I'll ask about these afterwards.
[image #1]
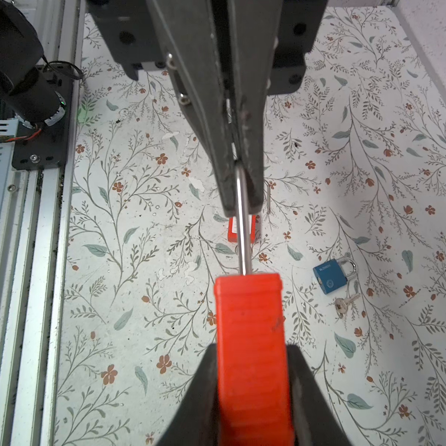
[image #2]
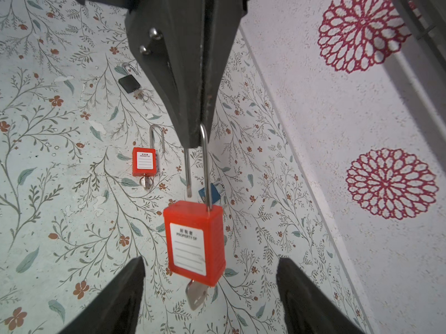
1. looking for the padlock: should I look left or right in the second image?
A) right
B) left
B)
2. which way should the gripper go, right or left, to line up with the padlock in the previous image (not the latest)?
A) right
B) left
A)
